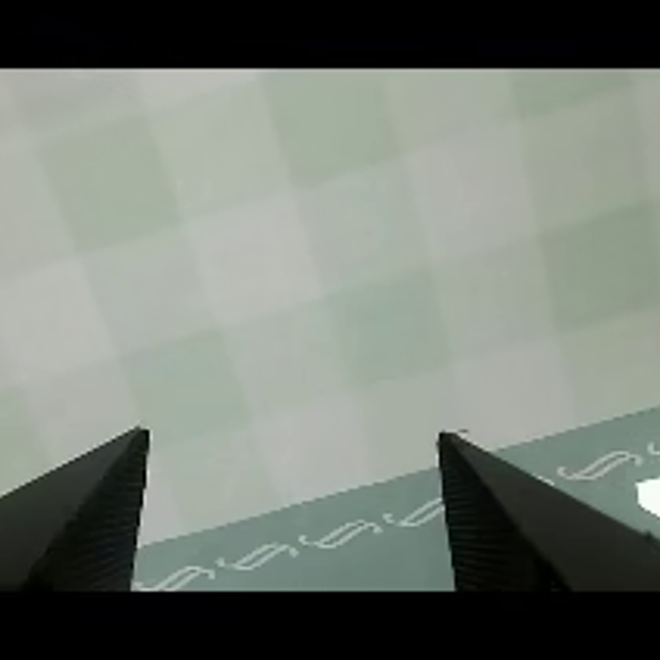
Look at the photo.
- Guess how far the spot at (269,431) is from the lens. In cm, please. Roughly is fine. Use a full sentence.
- From the viewpoint of this photo, the spot at (269,431) is 29 cm away.
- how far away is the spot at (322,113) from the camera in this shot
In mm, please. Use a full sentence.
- The spot at (322,113) lies at roughly 252 mm from the camera.
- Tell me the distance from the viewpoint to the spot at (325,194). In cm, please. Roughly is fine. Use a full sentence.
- From where the picture was taken, the spot at (325,194) is about 26 cm away.
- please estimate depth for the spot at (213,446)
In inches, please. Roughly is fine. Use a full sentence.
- The z-distance from the camera to the spot at (213,446) is 11 in.
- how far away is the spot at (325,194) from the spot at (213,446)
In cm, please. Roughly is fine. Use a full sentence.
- distance from the spot at (213,446) to the spot at (325,194) is roughly 10 cm
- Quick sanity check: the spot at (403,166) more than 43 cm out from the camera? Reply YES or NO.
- NO
